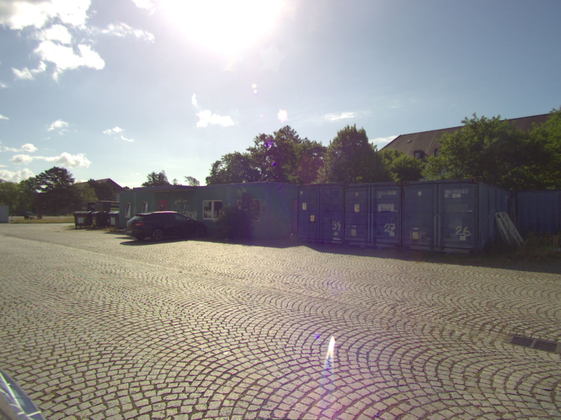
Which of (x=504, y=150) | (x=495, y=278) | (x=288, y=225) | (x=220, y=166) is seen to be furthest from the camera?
(x=220, y=166)

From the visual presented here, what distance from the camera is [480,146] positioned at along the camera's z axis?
28.0 metres

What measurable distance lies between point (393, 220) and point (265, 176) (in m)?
37.1

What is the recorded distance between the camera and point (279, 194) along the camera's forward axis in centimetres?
1892

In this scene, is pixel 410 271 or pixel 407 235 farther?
pixel 407 235

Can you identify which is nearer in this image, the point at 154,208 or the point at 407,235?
the point at 407,235

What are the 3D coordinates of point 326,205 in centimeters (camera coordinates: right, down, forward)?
(204, -17, 1543)

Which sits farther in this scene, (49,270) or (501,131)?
(501,131)

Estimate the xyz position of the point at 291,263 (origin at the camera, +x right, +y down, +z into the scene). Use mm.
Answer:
(345, 1565, 10620)

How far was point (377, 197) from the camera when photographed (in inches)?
544

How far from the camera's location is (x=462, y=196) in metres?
11.8

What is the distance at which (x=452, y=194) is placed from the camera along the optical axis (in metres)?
12.0

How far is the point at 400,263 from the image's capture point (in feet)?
34.9

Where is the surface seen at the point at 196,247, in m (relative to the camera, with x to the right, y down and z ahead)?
(-3.56, 1.56, 14.93)

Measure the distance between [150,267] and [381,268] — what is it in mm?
6445

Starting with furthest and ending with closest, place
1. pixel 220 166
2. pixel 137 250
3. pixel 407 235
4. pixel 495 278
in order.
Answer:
pixel 220 166 > pixel 137 250 > pixel 407 235 > pixel 495 278

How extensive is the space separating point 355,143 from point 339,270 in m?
37.7

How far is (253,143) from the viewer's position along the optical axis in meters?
50.1

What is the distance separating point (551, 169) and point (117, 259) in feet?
113

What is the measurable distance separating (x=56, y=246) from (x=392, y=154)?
60.9m

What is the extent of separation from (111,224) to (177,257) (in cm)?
1989

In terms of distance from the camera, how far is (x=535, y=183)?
26.1 metres

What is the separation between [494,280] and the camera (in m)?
7.93
